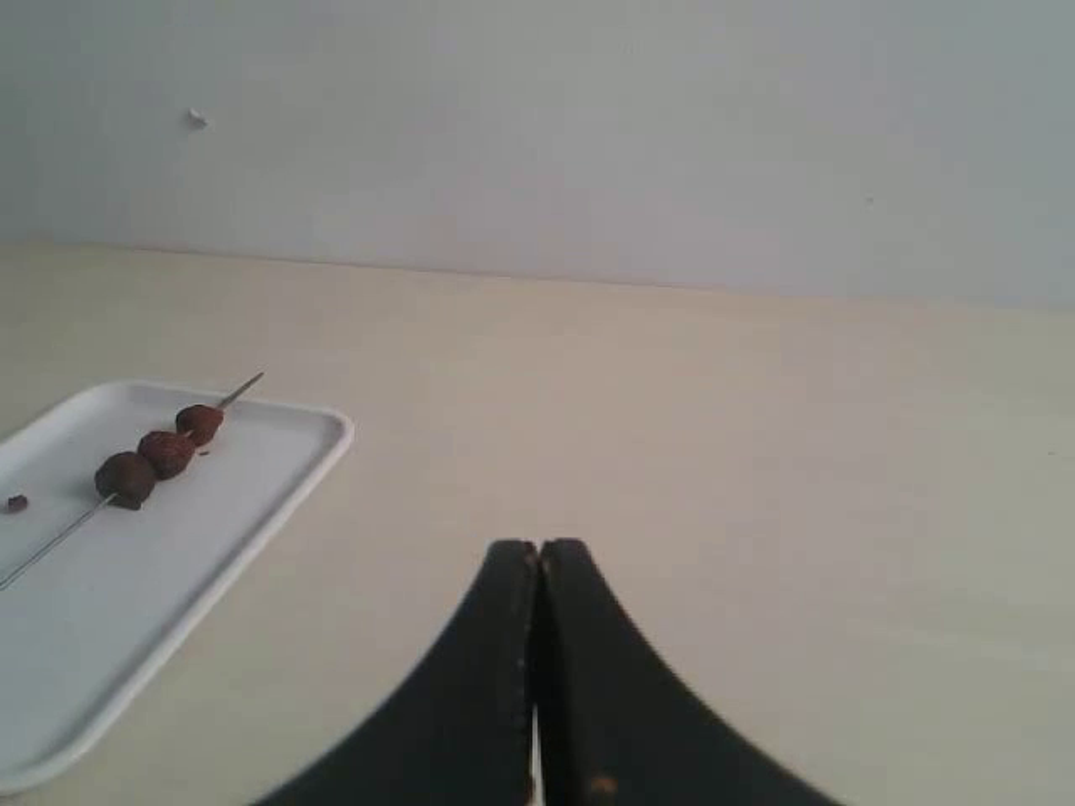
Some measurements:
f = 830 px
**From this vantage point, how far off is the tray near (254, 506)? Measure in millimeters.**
443 mm

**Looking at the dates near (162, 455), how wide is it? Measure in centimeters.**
2.4 cm

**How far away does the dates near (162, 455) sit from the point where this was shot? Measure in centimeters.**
45.7 cm

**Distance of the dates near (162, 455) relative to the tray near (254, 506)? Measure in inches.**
2.4 in

